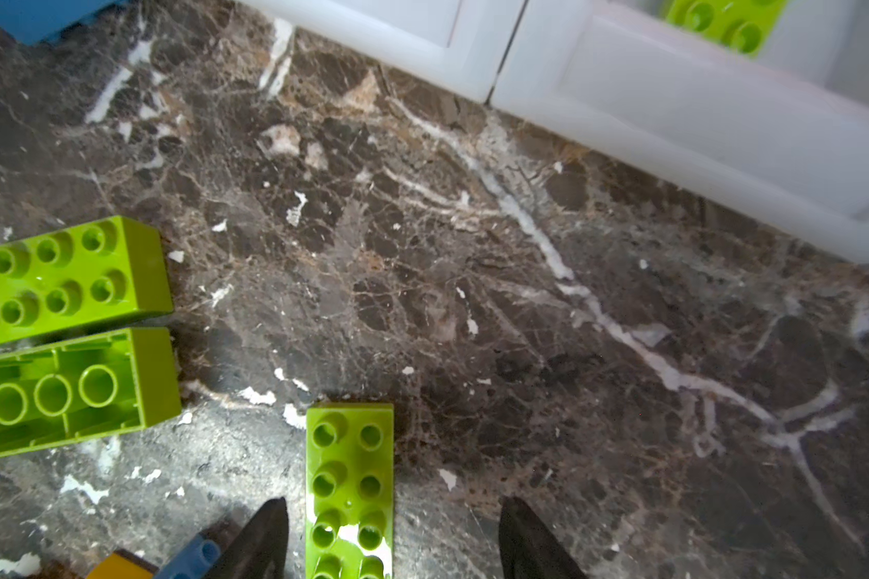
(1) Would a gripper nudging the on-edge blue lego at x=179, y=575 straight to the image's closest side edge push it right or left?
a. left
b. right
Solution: a.
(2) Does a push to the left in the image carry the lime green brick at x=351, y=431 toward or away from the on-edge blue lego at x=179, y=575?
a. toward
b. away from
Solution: a.
